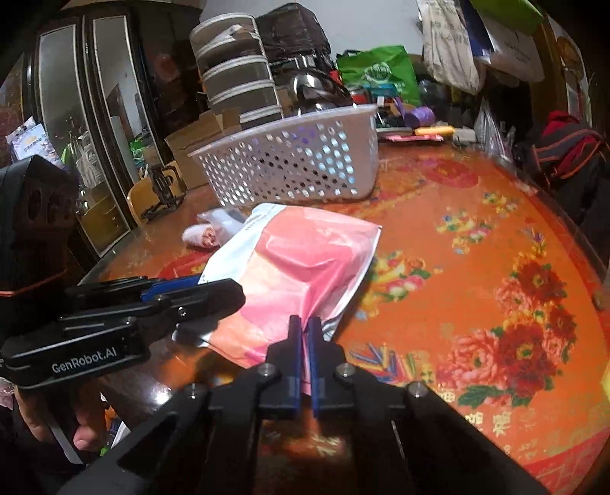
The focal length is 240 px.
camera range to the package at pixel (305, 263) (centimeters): 14
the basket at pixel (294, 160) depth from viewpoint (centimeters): 28
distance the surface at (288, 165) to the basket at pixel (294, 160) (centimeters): 1
